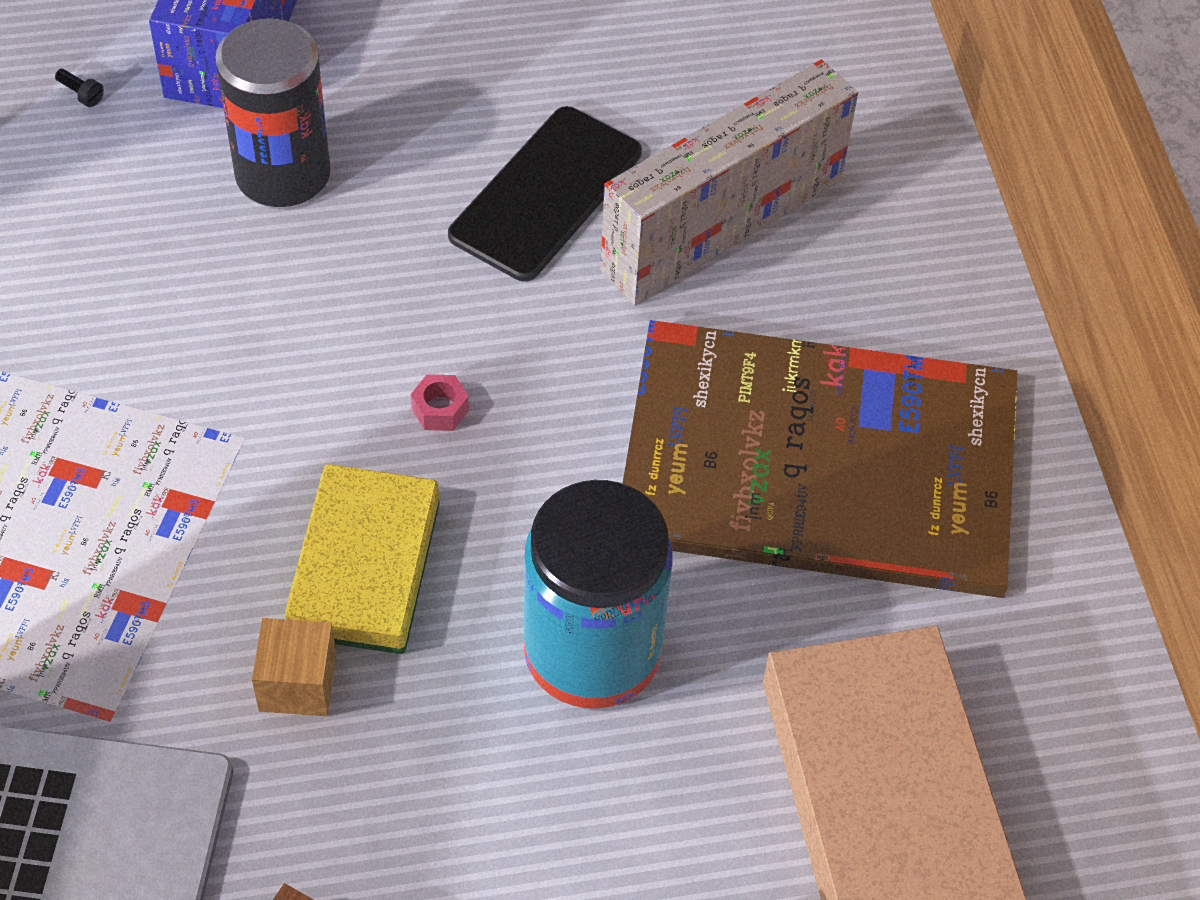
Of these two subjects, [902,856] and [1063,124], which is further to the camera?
[1063,124]

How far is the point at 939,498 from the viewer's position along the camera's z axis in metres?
1.35

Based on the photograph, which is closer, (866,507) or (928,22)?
(866,507)

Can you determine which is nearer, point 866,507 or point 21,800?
point 21,800

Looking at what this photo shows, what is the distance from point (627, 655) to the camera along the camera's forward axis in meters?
1.23

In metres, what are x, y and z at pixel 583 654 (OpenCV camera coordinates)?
(-0.009, 0.115, 1.216)

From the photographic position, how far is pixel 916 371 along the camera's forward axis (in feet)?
4.62

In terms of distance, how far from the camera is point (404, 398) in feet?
4.58

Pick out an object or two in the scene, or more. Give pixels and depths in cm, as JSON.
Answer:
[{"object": "jar", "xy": [596, 593], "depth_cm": 116.7}, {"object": "sponge", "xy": [365, 556], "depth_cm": 130.0}]

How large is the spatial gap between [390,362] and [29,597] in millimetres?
276

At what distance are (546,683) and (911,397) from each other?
316mm

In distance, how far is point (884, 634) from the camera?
4.157 feet

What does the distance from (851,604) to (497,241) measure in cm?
35.3

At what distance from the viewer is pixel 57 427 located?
54.12 inches

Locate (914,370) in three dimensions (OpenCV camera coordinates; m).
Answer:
(0.205, -0.052, 1.407)

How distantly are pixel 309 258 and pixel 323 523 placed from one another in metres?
0.23

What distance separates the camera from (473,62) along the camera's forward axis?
1.56 meters

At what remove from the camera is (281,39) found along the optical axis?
140.1cm
